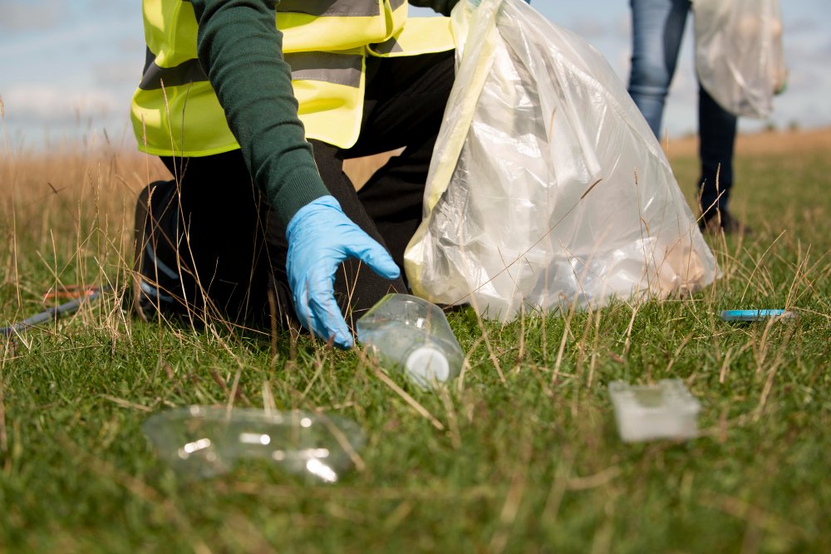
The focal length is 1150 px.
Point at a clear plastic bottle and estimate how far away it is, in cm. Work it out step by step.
Position in the image: (256, 440)
Opposite edges: (145, 432), (362, 445)
Span in pixels = √((362 − 145)² + (445 − 432)²) = 217 px
Physical span ≈ 22.5 cm
Distance = focal length × physical span / span in pixels = 1150 × 22.5 / 217 = 119.2 cm
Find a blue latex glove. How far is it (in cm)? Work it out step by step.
Position in the image: (322, 261)
Opposite edges: (326, 339), (329, 196)
Span in pixels = √((329 − 326)² + (339 − 196)²) = 143 px
Physical span ≈ 17.4 cm
Distance = focal length × physical span / span in pixels = 1150 × 17.4 / 143 = 139.9 cm
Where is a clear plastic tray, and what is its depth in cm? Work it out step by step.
Position in the image: (655, 410)
Opposite edges: (614, 406), (697, 415)
Span in pixels = √((697 − 614)² + (415 − 406)²) = 83 px
Physical span ≈ 8.5 cm
Distance = focal length × physical span / span in pixels = 1150 × 8.5 / 83 = 117.8 cm
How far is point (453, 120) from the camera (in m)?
1.60
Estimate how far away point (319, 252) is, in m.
1.38
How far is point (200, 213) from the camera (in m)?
1.71
